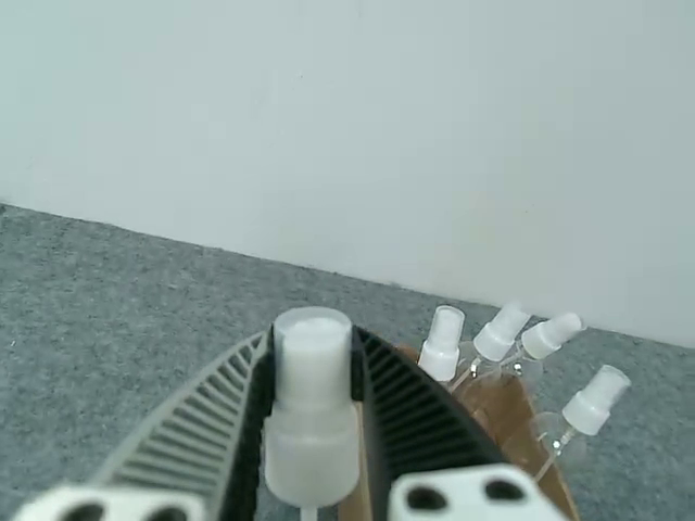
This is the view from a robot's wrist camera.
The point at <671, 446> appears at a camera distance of 43.6 cm.
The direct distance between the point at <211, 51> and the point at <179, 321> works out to 22.2 cm.
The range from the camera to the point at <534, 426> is 34.3 cm.
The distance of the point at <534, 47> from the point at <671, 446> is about 37.0 cm.
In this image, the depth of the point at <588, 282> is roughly 55.6 cm.
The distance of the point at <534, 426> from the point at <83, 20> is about 45.9 cm.
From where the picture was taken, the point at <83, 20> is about 38.8 cm away.
